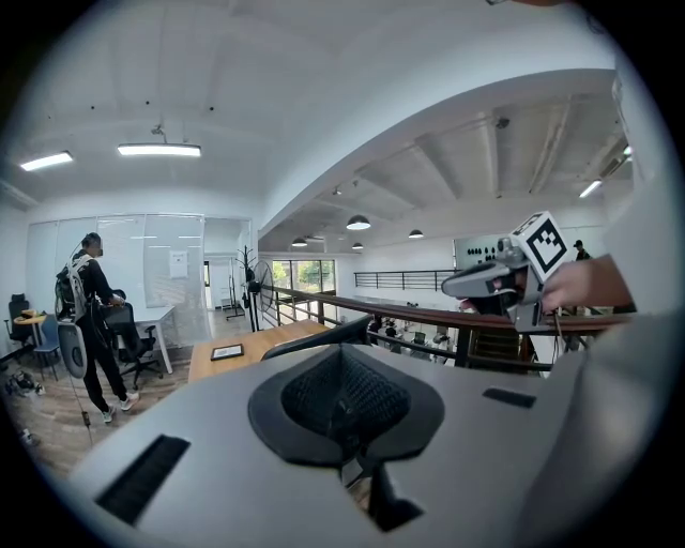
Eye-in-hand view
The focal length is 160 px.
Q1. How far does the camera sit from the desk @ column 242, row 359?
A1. 77.3cm

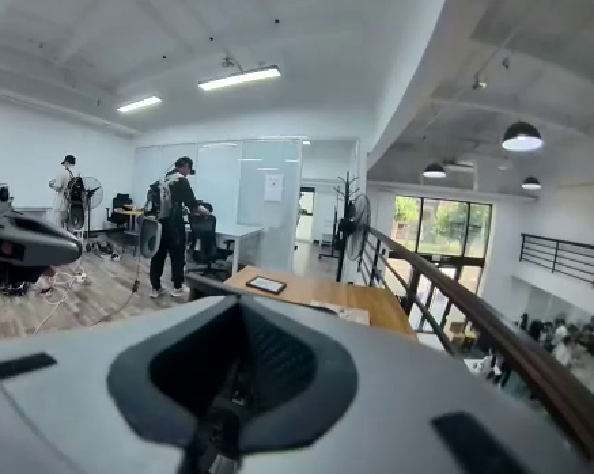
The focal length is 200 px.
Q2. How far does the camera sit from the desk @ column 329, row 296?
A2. 116.2cm

